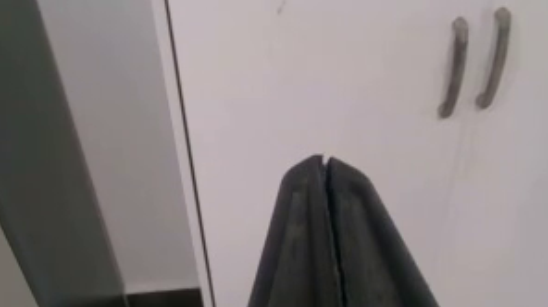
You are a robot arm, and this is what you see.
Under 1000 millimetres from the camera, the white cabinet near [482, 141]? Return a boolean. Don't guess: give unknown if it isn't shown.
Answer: true
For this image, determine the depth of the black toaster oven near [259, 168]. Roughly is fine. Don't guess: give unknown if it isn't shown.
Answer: unknown
